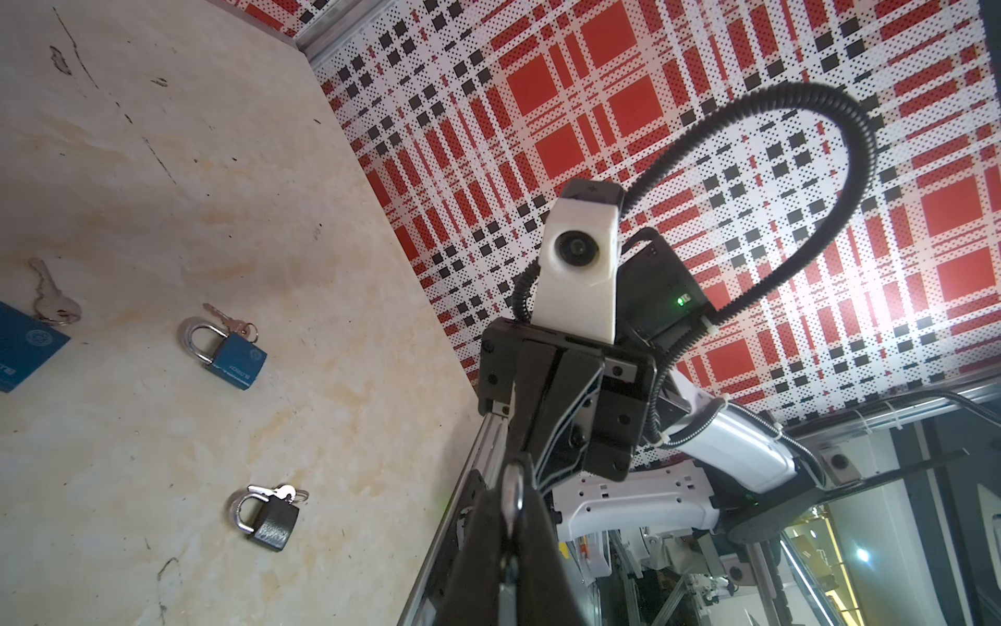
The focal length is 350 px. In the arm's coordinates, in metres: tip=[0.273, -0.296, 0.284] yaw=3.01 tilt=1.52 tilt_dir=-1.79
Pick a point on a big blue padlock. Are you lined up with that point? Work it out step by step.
Big blue padlock: pixel (234, 363)
Where the gripper would land if lowered vertically: below the image
Error right in the image: about -0.027 m
Error up in the image: about 0.182 m
Image right, in the arm's axes = (cos(yaw), sin(yaw)) = (cos(3.01), sin(3.01)) = (-0.991, 0.131)
Image up, in the arm's axes = (-sin(yaw), cos(yaw)) = (-0.131, -0.991)
Move = error right * image right + error up * image up = -0.027 * (-0.991, 0.131) + 0.182 * (-0.131, -0.991) = (0.003, -0.184) m
Goal = tip + move = (0.273, -0.296) + (0.003, -0.184) = (0.276, -0.480) m
Distance to move = sqrt(0.003^2 + (-0.184)^2) = 0.184 m
Lined up (within 0.02 m)? 0.184 >= 0.02, so no
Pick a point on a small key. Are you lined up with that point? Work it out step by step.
Small key: pixel (237, 327)
Where the gripper would land if lowered vertically: below the image
Error right in the image: about -0.043 m
Error up in the image: about 0.220 m
Image right, in the arm's axes = (cos(yaw), sin(yaw)) = (cos(3.01), sin(3.01)) = (-0.991, 0.131)
Image up, in the arm's axes = (-sin(yaw), cos(yaw)) = (-0.131, -0.991)
Move = error right * image right + error up * image up = -0.043 * (-0.991, 0.131) + 0.220 * (-0.131, -0.991) = (0.014, -0.224) m
Goal = tip + move = (0.273, -0.296) + (0.014, -0.224) = (0.287, -0.520) m
Distance to move = sqrt(0.014^2 + (-0.224)^2) = 0.224 m
Lined up (within 0.02 m)? 0.224 >= 0.02, so no
